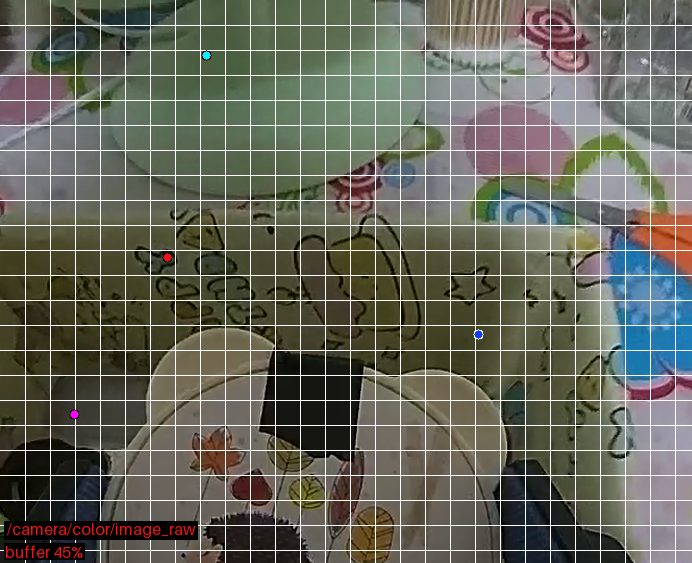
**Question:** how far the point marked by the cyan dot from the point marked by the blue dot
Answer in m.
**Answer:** 0.212

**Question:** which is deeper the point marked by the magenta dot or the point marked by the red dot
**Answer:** point marked by the magenta dot

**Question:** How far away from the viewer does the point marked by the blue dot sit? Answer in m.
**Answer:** 0.191

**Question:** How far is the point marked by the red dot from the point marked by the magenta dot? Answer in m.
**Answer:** 0.092

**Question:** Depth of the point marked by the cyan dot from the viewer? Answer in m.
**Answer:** 0.314

